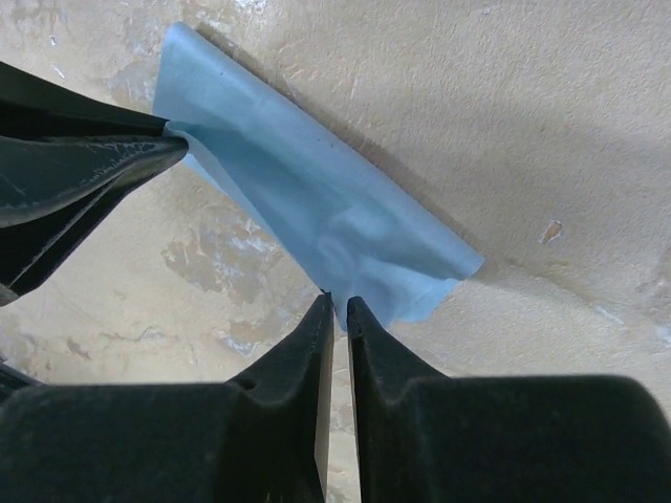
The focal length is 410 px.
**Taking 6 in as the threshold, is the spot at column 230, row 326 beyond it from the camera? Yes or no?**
Yes.

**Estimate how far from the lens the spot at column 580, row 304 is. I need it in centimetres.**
14.6 cm.

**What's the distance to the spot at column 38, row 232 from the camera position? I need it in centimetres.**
12.1 cm.

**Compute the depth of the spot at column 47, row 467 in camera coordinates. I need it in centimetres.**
3.0 cm.

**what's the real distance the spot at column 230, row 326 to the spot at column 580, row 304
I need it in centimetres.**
16.8 cm.

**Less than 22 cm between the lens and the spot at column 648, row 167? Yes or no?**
Yes.

